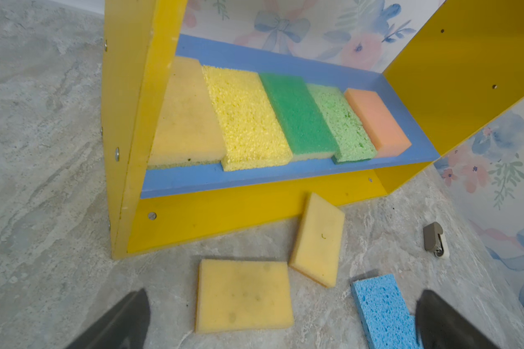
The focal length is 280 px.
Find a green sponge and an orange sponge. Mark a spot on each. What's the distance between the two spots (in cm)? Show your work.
Green sponge: at (311, 141), depth: about 31.6 cm
Orange sponge: at (389, 138), depth: about 38.5 cm
Gap in the image plane: about 11.5 cm
Depth gap = 38.5 - 31.6 = 6.9 cm
Straight-line distance = sqrt(gap in the image plane^2 + depth gap^2) = sqrt(11.5^2 + 6.9^2) = 13.4 cm
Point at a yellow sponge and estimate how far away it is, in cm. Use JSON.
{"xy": [256, 143], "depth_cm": 28.0}
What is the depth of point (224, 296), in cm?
31.8
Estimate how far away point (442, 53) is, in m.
0.491
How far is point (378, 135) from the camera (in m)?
0.377
